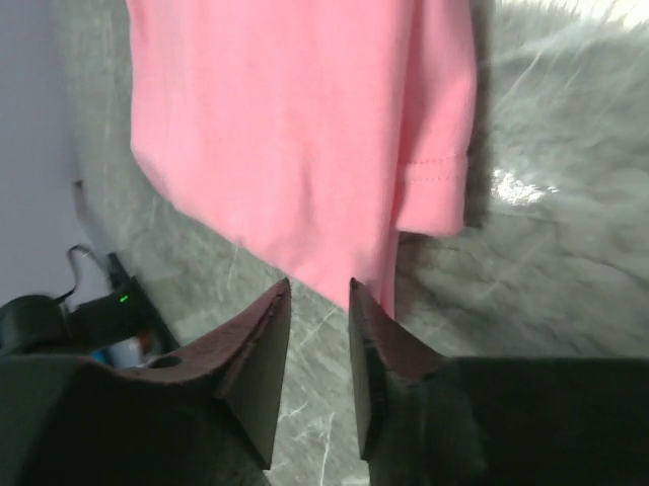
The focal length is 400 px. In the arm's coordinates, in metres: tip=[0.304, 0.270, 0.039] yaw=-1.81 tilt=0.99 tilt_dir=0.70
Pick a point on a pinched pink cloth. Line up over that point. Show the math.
Pinched pink cloth: pixel (302, 127)
Where the gripper would land: (349, 279)
Offset right in the image ≈ -0.022 m
Offset up in the image ≈ 0.057 m
Image right, in the arm's axes = (cos(yaw), sin(yaw)) = (cos(-1.81), sin(-1.81)) = (-0.237, -0.972)
Image up, in the arm's axes = (-sin(yaw), cos(yaw)) = (0.972, -0.237)
Move = offset right · image right + offset up · image up = -0.022 · (-0.237, -0.972) + 0.057 · (0.972, -0.237) = (0.061, 0.008) m
Goal = tip + move = (0.304, 0.270) + (0.061, 0.008) = (0.365, 0.278) m
Distance to move = √(0.061² + 0.008²) = 0.062 m
Already lined up (within 0.02 m)? 0.062 ≥ 0.02, so no
